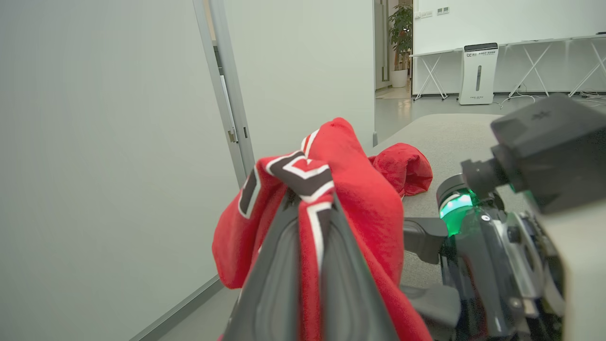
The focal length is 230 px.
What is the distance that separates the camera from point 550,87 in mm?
2154

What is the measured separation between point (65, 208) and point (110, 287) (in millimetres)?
200

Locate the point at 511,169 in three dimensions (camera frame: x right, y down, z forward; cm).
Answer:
(7.8, 0.2, 8.5)

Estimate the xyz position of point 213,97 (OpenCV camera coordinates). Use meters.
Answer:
(-0.239, -0.177, 0.615)

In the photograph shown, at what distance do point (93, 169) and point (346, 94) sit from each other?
0.963 metres

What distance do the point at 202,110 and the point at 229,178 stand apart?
20.8 centimetres

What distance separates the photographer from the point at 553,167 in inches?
2.94

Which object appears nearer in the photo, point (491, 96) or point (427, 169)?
point (427, 169)

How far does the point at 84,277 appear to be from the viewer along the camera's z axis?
0.447m

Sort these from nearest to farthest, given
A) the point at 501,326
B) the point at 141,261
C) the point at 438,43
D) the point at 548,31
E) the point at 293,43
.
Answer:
the point at 501,326 → the point at 141,261 → the point at 293,43 → the point at 548,31 → the point at 438,43

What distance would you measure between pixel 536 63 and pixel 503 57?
317 mm

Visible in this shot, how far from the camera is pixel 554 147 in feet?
0.238

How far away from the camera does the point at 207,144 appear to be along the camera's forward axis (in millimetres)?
621

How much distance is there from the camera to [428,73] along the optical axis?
3.367 m

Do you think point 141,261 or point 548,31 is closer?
point 141,261

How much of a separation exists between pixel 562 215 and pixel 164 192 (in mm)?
638

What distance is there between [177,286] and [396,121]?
104.75 inches

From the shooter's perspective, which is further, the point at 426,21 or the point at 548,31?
the point at 426,21

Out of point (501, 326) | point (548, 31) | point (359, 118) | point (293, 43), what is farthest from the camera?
point (548, 31)

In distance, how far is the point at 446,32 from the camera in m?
2.867

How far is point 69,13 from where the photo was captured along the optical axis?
37.7 centimetres

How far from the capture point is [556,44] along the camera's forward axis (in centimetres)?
201.3

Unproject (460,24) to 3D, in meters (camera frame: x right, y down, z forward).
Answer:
(1.885, -1.675, 2.697)
